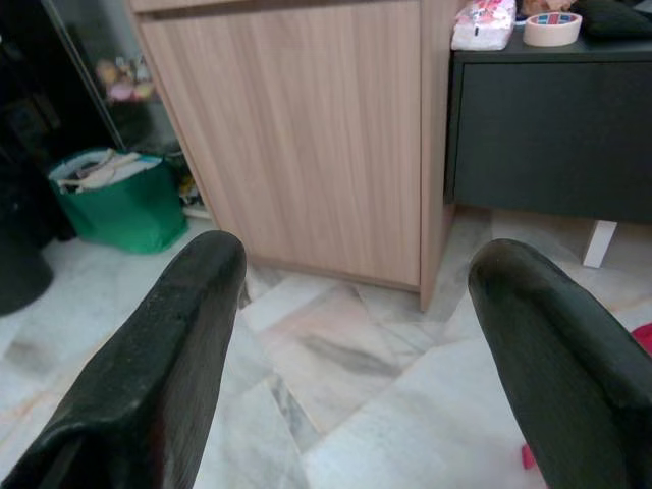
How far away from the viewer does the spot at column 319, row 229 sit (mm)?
Approx. 960 millimetres.
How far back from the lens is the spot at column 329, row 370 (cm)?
Approx. 92.5 centimetres.
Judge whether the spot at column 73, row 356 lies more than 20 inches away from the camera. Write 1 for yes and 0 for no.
1
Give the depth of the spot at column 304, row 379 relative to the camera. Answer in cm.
Approx. 91.5 centimetres.
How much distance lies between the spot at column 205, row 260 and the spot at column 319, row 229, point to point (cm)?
Approx. 87.5 centimetres.
